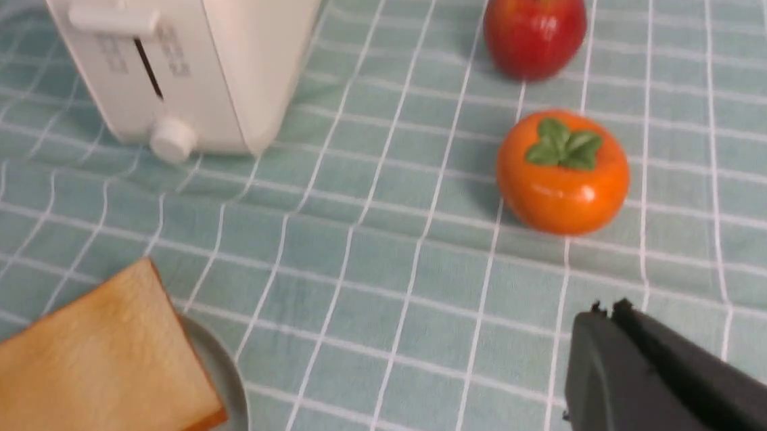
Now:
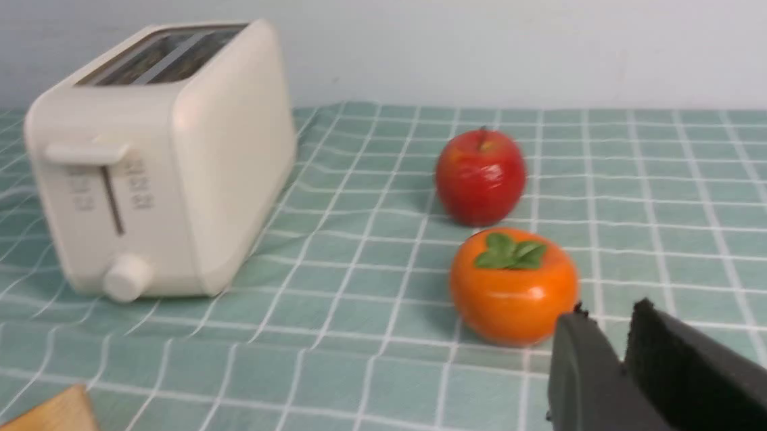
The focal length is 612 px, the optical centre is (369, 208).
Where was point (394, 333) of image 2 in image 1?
[438, 208]
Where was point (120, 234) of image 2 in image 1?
[159, 97]
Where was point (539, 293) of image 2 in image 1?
[589, 195]
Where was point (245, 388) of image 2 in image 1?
[299, 259]
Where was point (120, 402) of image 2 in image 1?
[184, 262]
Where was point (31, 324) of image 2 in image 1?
[82, 174]
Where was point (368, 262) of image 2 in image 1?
[409, 120]
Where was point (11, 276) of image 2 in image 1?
[48, 109]
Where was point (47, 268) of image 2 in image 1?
[82, 103]
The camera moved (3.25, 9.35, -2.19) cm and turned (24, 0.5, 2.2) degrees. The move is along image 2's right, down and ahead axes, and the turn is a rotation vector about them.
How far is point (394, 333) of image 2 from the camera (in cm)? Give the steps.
Same point in image 1: (438, 208)
Lens distortion: small
Without the rotation = (438, 208) rotated by (-24, -0.5, -2.2) degrees = (444, 477)
Parallax in y = 477 - 333 = 144 px
Pixels from centre = 477 - 208 = 269 px
Depth = (focal length · move down - pixels from centre · move ahead) / parallax = (612 · 9.35 - 269 · (-2.19)) / 144 = (5722.2 - (-589.11)) / 144 = 6311.31 / 144 = 43.8 cm
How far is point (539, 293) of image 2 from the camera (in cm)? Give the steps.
Same point in image 1: (589, 195)
Lens distortion: small
Without the rotation = (589, 195) rotated by (-24, -0.5, -2.2) degrees = (605, 455)
Parallax in y = 455 - 293 = 162 px
Pixels from centre = 455 - 208 = 247 px
Depth = (focal length · move down - pixels from centre · move ahead) / parallax = (612 · 9.35 - 247 · (-2.19)) / 162 = (5722.2 - (-540.93)) / 162 = 6263.13 / 162 = 38.7 cm
